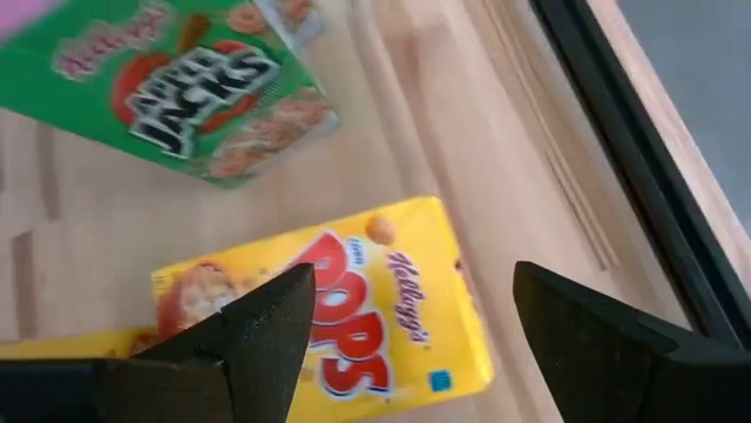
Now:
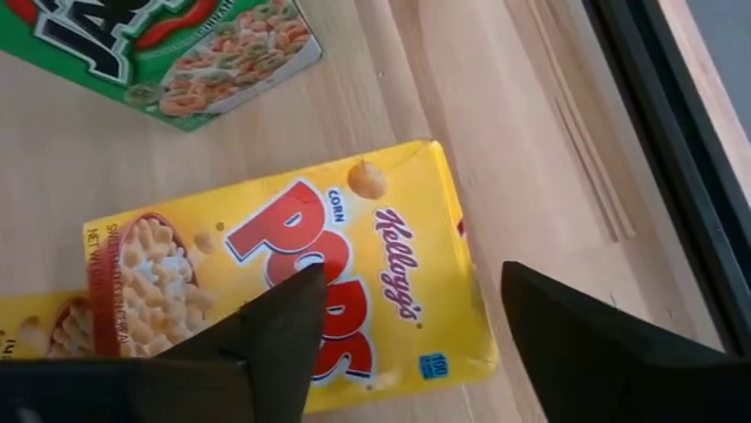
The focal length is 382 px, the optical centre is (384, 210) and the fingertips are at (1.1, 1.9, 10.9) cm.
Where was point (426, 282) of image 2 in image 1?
[431, 311]
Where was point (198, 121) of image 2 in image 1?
[239, 181]
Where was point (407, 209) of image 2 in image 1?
[414, 252]
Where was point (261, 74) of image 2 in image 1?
[289, 142]
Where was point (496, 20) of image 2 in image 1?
[489, 87]
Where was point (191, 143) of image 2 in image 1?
[233, 200]
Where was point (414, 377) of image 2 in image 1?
[425, 391]
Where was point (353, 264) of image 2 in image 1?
[371, 298]
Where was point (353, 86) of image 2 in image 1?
[366, 145]
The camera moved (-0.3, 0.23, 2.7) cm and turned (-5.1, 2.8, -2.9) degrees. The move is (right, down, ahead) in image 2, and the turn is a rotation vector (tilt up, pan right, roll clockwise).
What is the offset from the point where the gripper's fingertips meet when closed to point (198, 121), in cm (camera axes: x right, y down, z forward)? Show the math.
Match in image 1: (239, 181)
Lens distortion: small
Without the rotation = (239, 181) rotated by (5.1, -2.8, 2.9) degrees = (218, 137)
Disparity in x = 218 - 198 = 20 px
Pixels from centre = 218 - 384 = -166 px
Depth = (focal length · move right - pixels from centre · move ahead) / disparity = (382 · (-0.3) - (-166) · 2.7) / 20 = (-114.6 - (-448.2)) / 20 = 333.6 / 20 = 16.7 cm
Right of the camera = (x - centre x) · depth / focal length = (198 - 384) · 16.7 / 382 = -8.1 cm
Down from the camera = (y - centre y) · depth / focal length = (121 - 210) · 16.7 / 382 = -3.9 cm
From the fingertips = (right, down, depth) - fingertips = (-8.1, -3.9, 16.7) - (1.1, 1.9, 10.9) = (-9.2, -5.8, 5.8) cm
Between the fingers? no
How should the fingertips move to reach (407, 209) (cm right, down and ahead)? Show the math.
Match in image 1: (414, 252)
Lens distortion: small
Without the rotation = (414, 252) rotated by (5.1, -2.8, 2.9) degrees = (394, 219)
Disparity in x = 394 - 407 = -13 px
Pixels from centre = 394 - 384 = 10 px
Depth = (focal length · move right - pixels from centre · move ahead) / disparity = (382 · (-0.3) - 10 · 2.7) / (-13) = (-114.6 - 27) / (-13) = -141.6 / (-13) = 10.9 cm
Right of the camera = (x - centre x) · depth / focal length = (407 - 384) · 10.9 / 382 = 0.7 cm
Down from the camera = (y - centre y) · depth / focal length = (209 - 210) · 10.9 / 382 = 0.0 cm
From the fingertips = (right, down, depth) - fingertips = (0.7, 0.0, 10.9) - (1.1, 1.9, 10.9) = (-0.4, -1.9, 0.0) cm
Between the fingers? maybe
